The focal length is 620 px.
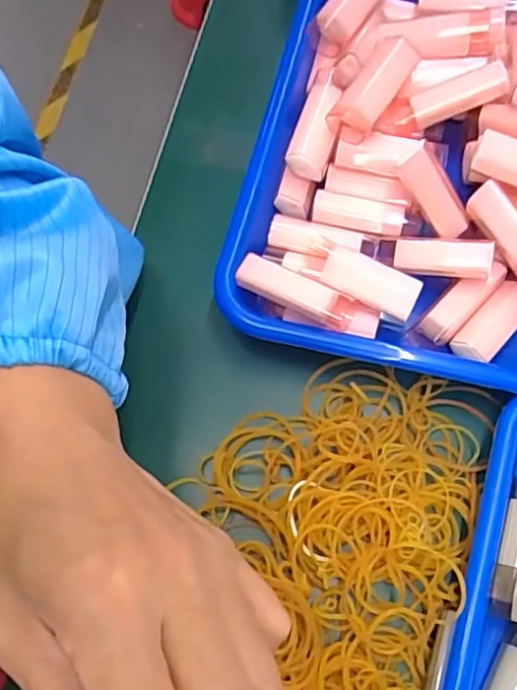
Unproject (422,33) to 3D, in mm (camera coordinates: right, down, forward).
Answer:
(95, -167, 377)

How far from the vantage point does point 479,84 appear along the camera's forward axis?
343 mm

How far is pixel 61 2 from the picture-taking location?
1635mm

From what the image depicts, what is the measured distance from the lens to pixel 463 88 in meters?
0.346

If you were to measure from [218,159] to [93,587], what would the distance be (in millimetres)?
294

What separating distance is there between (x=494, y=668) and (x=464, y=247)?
20.8 cm

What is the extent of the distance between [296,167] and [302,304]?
8.2cm

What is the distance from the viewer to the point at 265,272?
32.0 centimetres

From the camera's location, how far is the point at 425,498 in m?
0.291

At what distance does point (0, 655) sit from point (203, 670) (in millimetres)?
65

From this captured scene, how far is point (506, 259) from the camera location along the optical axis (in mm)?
329

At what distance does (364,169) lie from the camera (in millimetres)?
356

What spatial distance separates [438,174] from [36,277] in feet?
0.684

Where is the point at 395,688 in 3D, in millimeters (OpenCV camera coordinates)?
(63, 159, 255)

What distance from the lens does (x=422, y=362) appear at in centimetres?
30.4

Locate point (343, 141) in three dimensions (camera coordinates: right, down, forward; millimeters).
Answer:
(48, -103, 353)

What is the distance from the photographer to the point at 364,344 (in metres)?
0.308
